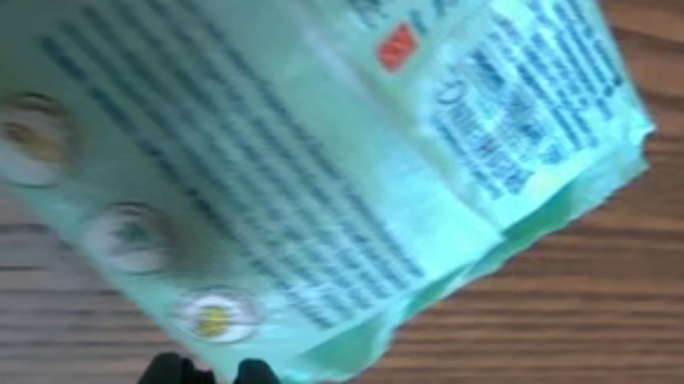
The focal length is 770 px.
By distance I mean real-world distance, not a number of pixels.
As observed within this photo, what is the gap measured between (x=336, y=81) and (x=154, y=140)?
0.92 inches

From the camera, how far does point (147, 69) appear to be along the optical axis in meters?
0.086

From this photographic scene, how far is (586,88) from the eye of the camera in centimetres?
11.4

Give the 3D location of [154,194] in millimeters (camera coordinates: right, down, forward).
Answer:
(-24, 0, 95)

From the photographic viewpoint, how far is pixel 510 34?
0.341 ft

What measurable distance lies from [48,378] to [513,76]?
0.097m

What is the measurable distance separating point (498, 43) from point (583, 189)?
32mm

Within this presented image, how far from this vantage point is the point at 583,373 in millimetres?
188

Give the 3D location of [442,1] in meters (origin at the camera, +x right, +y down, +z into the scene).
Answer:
(0.012, -0.024, 0.097)

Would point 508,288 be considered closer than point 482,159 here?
No

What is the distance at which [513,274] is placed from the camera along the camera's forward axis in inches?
6.39

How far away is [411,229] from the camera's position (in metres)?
0.111

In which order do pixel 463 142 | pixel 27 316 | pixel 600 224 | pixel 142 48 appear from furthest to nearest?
pixel 600 224 → pixel 27 316 → pixel 463 142 → pixel 142 48

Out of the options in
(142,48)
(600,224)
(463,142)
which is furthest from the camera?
(600,224)

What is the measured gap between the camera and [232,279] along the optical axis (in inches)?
4.17

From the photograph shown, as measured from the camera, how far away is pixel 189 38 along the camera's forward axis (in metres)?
0.086

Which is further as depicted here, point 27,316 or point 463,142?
point 27,316

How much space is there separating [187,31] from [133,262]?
0.033 metres

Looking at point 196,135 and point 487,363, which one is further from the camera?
point 487,363

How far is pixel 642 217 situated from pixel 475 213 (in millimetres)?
64

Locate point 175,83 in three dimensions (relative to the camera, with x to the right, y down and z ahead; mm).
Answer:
(-20, -13, 88)

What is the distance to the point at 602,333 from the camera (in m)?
0.182

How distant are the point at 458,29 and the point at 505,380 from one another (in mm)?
104
